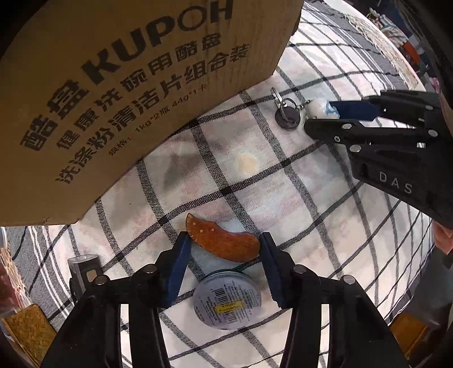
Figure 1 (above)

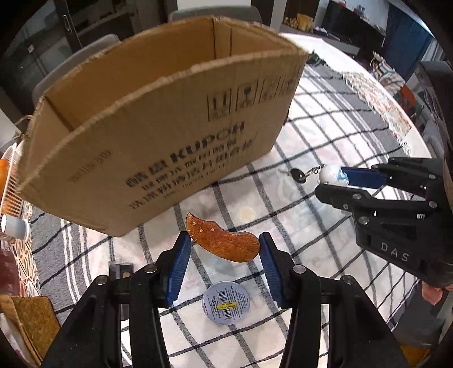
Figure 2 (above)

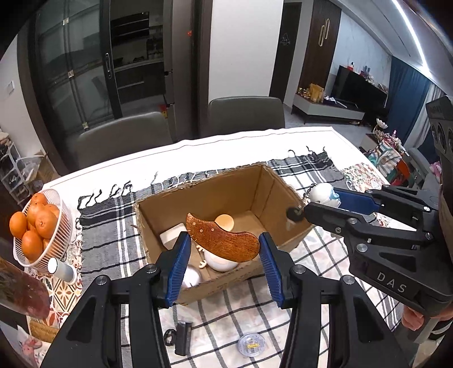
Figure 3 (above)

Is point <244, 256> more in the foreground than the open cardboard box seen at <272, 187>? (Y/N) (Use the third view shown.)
Y
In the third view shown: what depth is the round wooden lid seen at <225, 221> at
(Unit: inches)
13.3 inches
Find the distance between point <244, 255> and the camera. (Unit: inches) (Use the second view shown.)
4.4 inches
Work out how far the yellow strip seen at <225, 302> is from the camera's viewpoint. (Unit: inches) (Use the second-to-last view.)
5.9 inches
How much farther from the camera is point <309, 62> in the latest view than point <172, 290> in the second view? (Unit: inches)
71.3 inches
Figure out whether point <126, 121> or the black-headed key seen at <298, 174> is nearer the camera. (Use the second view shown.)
Point <126, 121>
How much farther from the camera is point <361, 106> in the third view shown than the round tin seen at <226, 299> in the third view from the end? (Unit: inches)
100.1 inches
